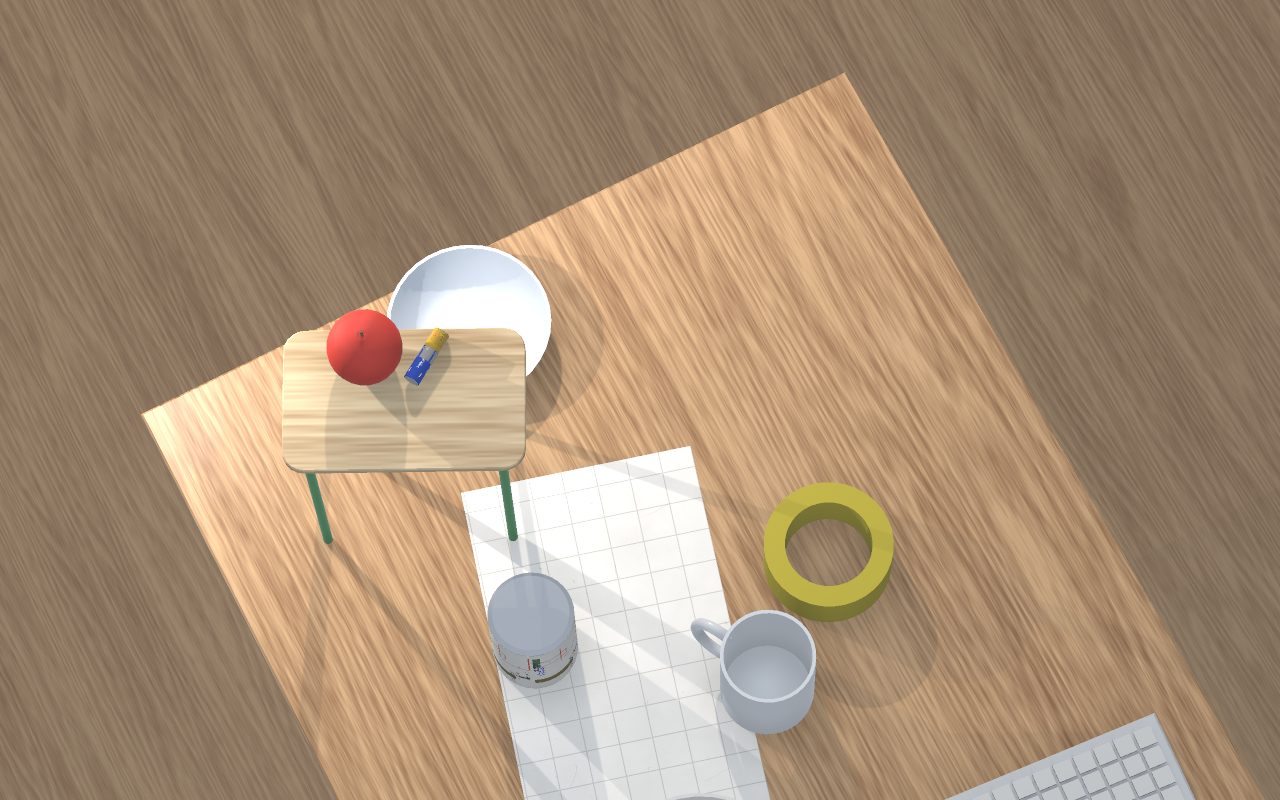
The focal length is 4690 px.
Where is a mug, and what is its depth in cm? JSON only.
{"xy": [763, 669], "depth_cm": 407.6}
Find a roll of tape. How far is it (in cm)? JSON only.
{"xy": [834, 508], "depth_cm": 409.4}
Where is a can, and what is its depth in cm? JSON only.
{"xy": [533, 630], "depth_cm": 398.1}
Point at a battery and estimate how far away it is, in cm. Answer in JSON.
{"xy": [426, 356], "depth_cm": 392.0}
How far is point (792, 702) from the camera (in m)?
3.984
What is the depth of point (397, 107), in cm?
527.8
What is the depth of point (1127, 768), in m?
4.028
